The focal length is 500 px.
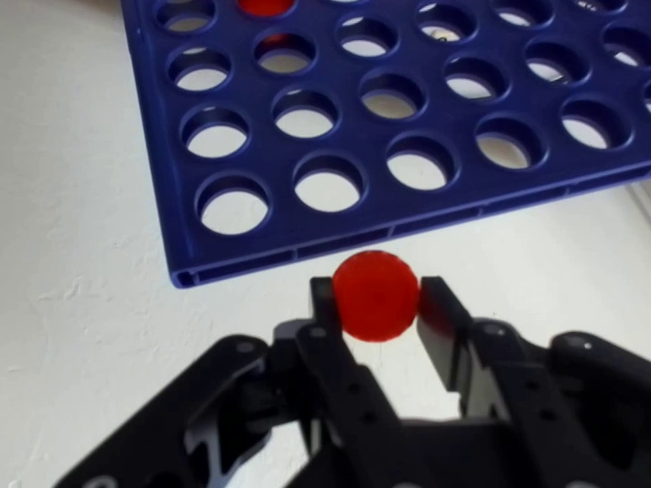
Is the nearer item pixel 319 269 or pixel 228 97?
pixel 228 97

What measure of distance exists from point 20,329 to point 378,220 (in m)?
0.18

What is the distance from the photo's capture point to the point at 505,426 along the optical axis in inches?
3.74

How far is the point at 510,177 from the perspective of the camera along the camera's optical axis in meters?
0.18

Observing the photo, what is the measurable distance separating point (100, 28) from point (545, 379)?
35.2 centimetres

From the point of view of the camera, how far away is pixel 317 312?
0.453ft

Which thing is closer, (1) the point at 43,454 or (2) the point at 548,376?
(2) the point at 548,376

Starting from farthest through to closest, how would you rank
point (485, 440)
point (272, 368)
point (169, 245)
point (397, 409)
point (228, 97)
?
1. point (397, 409)
2. point (228, 97)
3. point (169, 245)
4. point (272, 368)
5. point (485, 440)

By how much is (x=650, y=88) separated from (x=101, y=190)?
0.27 metres

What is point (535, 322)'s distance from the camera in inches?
23.33

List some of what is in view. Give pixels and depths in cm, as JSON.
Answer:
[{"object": "red token", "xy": [373, 319], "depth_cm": 16.0}]

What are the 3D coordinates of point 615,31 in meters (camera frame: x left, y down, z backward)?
(-0.119, -0.088, -0.216)

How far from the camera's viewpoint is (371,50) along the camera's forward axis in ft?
0.69

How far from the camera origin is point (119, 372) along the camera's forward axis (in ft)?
0.80

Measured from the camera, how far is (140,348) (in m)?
0.26

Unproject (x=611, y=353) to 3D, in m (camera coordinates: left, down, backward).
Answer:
(-0.065, 0.025, -0.119)

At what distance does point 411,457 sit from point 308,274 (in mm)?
294

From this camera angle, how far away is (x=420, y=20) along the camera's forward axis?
0.22m
